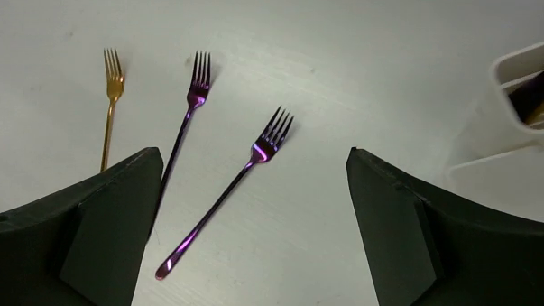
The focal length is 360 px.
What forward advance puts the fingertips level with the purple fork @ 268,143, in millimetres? 120mm along the approach axis.
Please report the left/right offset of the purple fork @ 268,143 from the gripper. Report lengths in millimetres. That's 15mm right.
